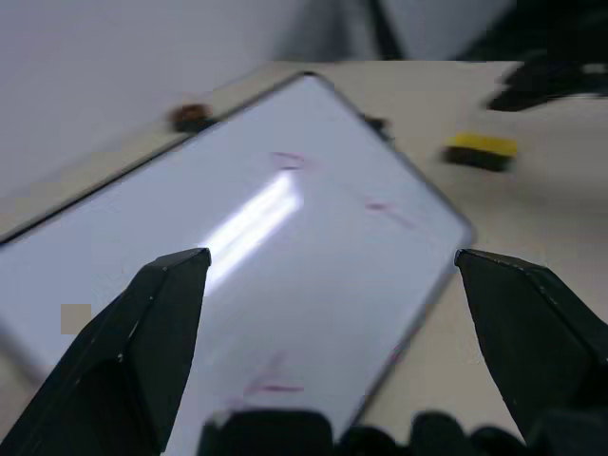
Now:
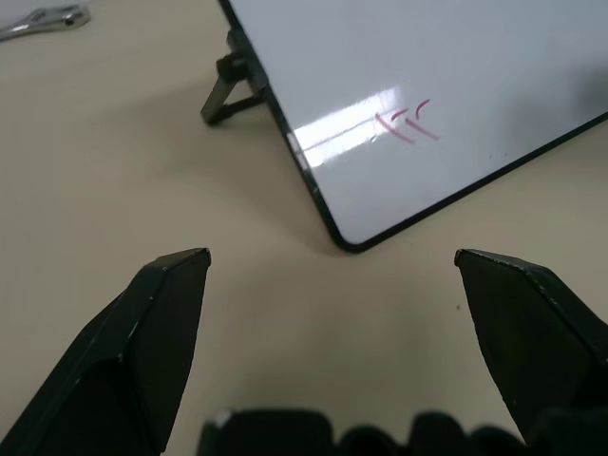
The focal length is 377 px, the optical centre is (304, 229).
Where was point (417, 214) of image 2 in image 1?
out of view
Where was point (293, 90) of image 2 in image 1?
hidden
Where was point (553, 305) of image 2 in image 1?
on the gripper
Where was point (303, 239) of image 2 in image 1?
out of view
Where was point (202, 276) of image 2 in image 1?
on the gripper
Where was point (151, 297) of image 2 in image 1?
on the gripper
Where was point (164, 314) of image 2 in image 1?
on the gripper
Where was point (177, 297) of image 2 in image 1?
on the gripper
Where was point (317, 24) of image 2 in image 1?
hidden
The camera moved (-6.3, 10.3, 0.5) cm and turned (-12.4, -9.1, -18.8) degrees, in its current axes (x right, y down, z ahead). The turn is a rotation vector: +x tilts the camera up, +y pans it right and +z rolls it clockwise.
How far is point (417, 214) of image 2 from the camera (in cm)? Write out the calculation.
Match in image 1: out of view, so can't triangulate
Depth by eye: about 20.9 cm
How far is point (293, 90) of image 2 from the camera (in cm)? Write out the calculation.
Match in image 1: hidden, so can't triangulate
Depth by eye: about 19.4 cm
